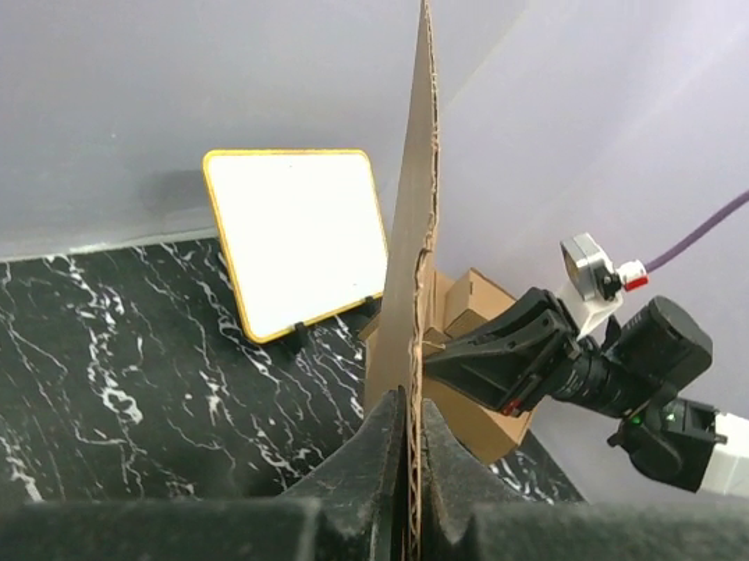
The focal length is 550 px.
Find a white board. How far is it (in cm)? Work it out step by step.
Pixel: (297, 212)
Endpoints: (282, 151), (323, 317)
Apparent span = √((323 − 282)² + (317 − 151)²) = 171 px
Real span ≈ 20.8 cm
Distance from the camera = focal length × real span / apparent span = 550 × 20.8 / 171 = 66.9 cm
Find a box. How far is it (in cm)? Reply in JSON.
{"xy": [492, 435], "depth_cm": 74.0}
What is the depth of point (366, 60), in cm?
69.0
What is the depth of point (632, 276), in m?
0.412
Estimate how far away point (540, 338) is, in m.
0.432
